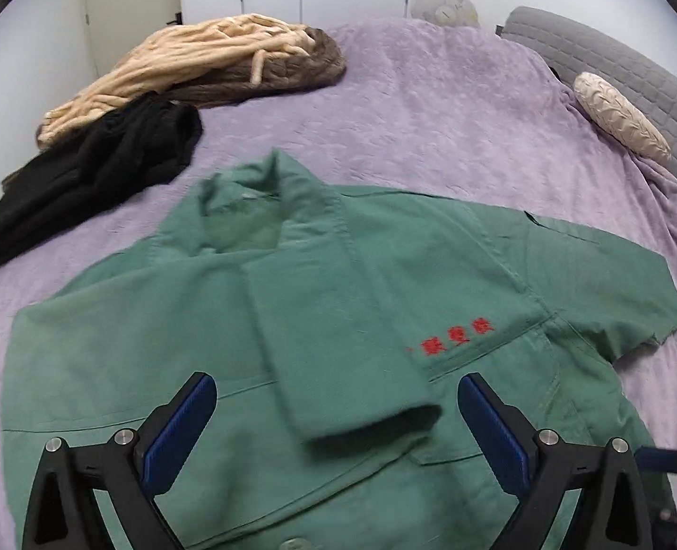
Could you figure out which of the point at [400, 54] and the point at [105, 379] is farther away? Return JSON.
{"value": "point at [400, 54]"}
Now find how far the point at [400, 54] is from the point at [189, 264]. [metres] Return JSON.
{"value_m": 0.735}
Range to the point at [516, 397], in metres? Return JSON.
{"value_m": 0.157}
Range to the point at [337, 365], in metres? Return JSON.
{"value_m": 0.160}
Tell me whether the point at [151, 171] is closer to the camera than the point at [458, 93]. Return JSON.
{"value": true}
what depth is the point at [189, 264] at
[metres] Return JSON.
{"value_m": 0.211}
